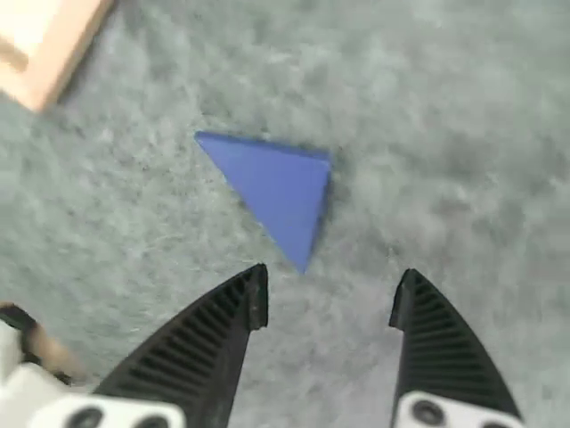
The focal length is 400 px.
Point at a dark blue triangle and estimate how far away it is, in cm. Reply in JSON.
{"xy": [277, 183], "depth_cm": 14.6}
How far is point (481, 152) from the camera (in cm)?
14.6
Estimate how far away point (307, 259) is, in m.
0.16
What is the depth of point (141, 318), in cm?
18.4
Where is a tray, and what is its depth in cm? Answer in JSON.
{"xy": [44, 45], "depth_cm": 12.8}
